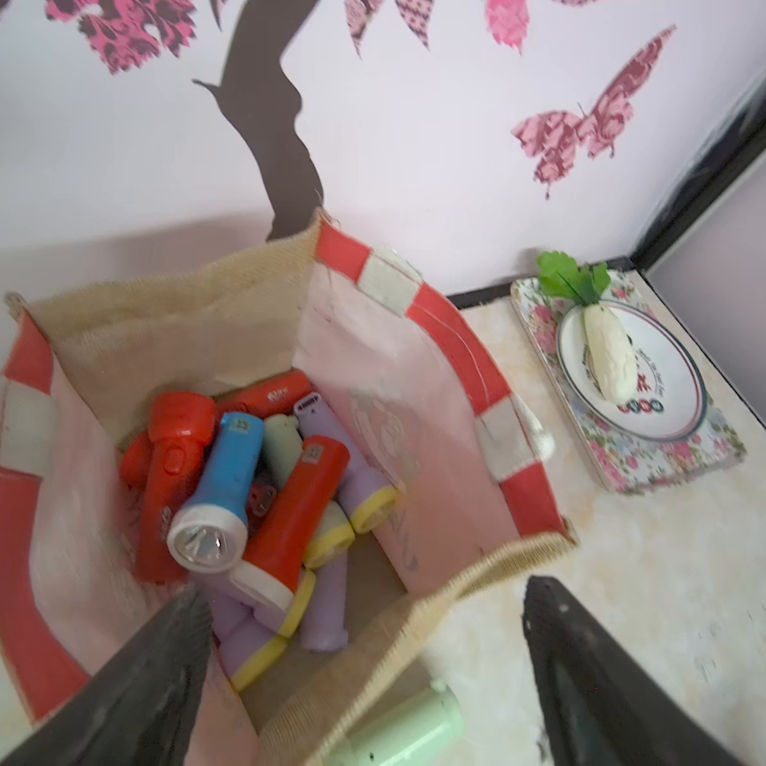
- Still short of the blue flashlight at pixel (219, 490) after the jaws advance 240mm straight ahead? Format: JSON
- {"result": false}
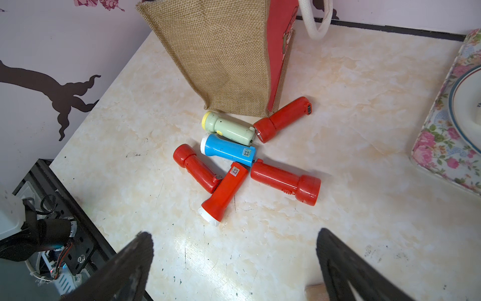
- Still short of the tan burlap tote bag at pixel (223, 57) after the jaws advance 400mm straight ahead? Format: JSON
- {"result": false}
